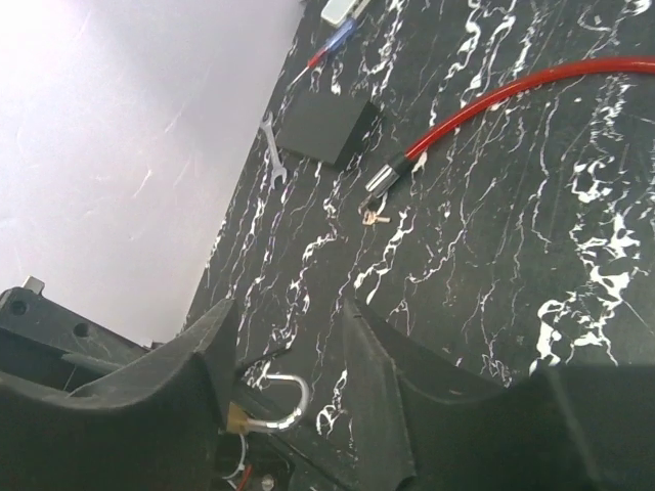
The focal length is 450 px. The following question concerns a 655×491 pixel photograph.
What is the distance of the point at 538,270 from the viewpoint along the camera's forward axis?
0.416 meters

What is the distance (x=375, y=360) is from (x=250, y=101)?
2.786 ft

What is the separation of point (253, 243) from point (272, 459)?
0.326 meters

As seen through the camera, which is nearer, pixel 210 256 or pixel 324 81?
pixel 324 81

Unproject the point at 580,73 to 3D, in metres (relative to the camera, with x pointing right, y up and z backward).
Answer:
(0.246, 0.168, -0.449)

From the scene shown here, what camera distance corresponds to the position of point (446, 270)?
47.6cm

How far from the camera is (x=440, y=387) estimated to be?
73mm

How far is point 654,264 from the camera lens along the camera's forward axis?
1.185ft

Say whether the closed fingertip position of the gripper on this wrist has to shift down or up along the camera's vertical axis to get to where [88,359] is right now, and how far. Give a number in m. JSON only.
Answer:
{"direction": "down", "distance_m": 0.038}

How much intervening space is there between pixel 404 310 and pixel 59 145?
1.862 feet

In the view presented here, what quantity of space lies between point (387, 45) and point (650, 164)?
399 mm

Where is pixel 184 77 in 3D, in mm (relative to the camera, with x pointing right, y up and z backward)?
(-254, 299, -772)

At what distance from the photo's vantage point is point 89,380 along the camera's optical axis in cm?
21.8

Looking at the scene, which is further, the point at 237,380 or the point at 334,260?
the point at 237,380

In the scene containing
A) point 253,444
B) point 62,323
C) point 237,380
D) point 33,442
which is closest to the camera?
point 33,442

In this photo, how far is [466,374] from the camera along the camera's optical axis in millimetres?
82

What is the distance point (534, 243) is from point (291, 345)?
0.321 metres

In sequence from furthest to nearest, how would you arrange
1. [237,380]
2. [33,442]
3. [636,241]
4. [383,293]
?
1. [237,380]
2. [383,293]
3. [636,241]
4. [33,442]

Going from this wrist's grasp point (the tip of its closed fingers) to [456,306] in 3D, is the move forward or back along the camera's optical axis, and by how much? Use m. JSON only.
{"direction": "forward", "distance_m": 0.307}

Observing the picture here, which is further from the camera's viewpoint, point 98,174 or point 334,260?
point 98,174

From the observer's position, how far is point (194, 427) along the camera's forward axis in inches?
3.35

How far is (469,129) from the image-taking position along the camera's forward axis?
517 mm

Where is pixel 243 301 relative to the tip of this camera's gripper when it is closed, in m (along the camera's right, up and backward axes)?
(-0.115, -0.068, -0.541)

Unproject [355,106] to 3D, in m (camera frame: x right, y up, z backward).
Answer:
(0.038, 0.193, -0.625)

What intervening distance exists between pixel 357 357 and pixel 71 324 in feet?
0.566

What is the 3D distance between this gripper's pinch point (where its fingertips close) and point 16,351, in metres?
0.152

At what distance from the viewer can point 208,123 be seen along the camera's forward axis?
0.815 m
